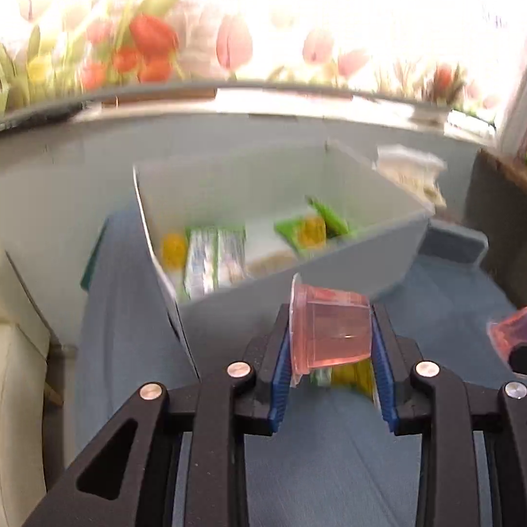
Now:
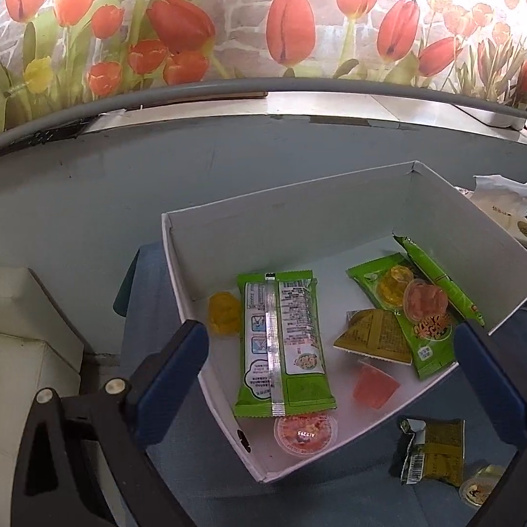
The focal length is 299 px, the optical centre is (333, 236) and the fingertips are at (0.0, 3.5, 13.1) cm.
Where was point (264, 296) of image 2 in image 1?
[206, 239]
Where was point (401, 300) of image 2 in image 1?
[315, 242]
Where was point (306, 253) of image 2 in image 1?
[241, 211]
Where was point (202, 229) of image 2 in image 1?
[162, 180]
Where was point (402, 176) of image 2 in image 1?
[318, 151]
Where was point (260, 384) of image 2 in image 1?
[196, 292]
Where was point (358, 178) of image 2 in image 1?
[283, 151]
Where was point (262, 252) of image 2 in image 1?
[206, 206]
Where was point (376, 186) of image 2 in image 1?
[295, 158]
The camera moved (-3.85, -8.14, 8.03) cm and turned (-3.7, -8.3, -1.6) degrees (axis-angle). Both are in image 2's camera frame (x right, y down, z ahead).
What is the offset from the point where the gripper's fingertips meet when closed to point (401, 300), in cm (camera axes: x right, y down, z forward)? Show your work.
Match in image 1: (315, 242)
Lens distortion: small
Without the rotation = (315, 242) rotated by (3.7, 8.3, 1.6) degrees = (359, 223)
Parallax in y = 223 - 300 = -77 px
Pixels from centre = 223 - 236 = -13 px
Depth = (focal length * move down - pixels from centre * move ahead) / parallax = (299 * (-8.14) - (-13) * 8.03) / (-77) = (-2433.86 - (-104.39)) / (-77) = -2329.47 / (-77) = 30.3 cm
Right of the camera ≈ 7.1 cm
Down from the camera ≈ 6.7 cm
Offset = (right, down, depth) - fingertips = (7.1, 6.7, 30.3) - (0.0, 3.5, 13.1) = (7.1, 3.2, 17.2) cm
Between the fingers? no
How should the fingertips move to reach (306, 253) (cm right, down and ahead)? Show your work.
Match in image 1: (241, 211)
Lens distortion: small
Without the rotation = (241, 211) rotated by (3.7, 8.3, 1.6) degrees = (287, 191)
Parallax in y = 191 - 253 = -62 px
Pixels from centre = 191 - 236 = -45 px
Depth = (focal length * move down - pixels from centre * move ahead) / parallax = (299 * (-8.14) - (-45) * 8.03) / (-62) = (-2433.86 - (-361.35)) / (-62) = -2072.51 / (-62) = 33.4 cm
Right of the camera = (x - centre x) * depth / focal length = (306 - 333) * 33.4 / 299 = -3.0 cm
Down from the camera = (y - centre y) * depth / focal length = (253 - 236) * 33.4 / 299 = 1.9 cm
Offset = (right, down, depth) - fingertips = (-3.0, 1.9, 33.4) - (0.0, 3.5, 13.1) = (-3.0, -1.6, 20.3) cm
Between the fingers? no
